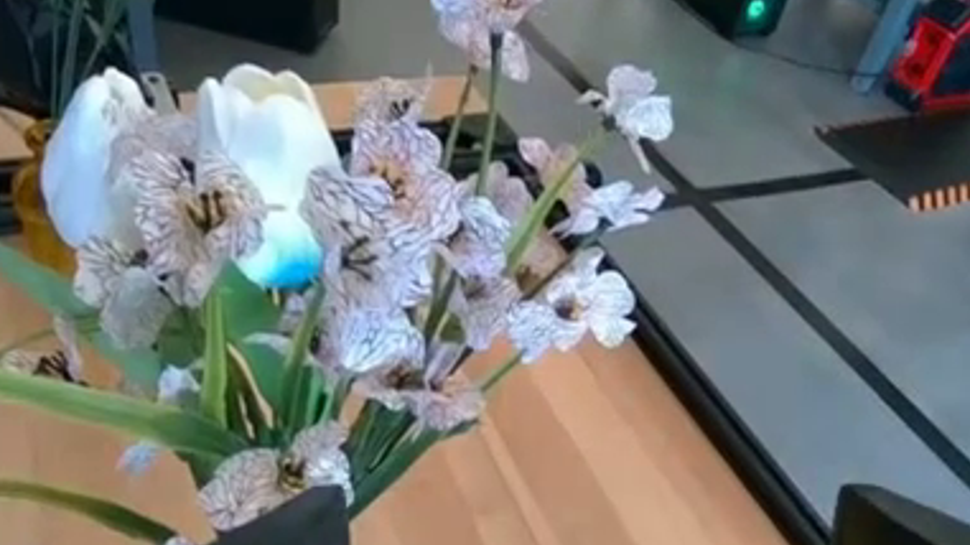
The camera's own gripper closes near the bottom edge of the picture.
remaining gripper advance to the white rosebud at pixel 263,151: 8.5 cm.
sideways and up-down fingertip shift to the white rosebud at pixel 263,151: Left by 6.3 cm, up by 4.1 cm.
